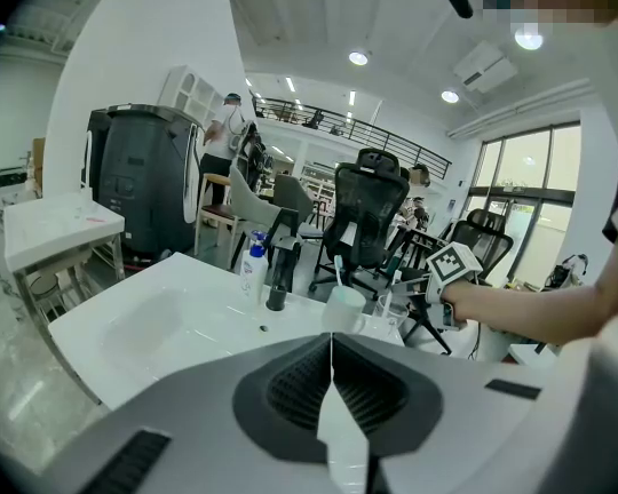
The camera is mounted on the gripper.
**Camera distance of the point at <430, 210>? In m, please. Number only.**
4.84

**distance from camera to the point at <187, 355>? In m, please. Number only.**
0.24

**The point at <389, 148> and the point at <361, 284>: which of them is farther from the lens?**
point at <389, 148>

**Tell me the distance from the camera to the point at <287, 112>. In m, please. Number only.**
5.06

**what depth is the point at <234, 223> at
In m, please. Number only.**
1.21

**How far does the point at <234, 223> sit from the point at <398, 125>? In m, please. Number only.**
5.99

**What's the distance to the point at <398, 125> from the camera position? In m, please. Number only.**
4.42

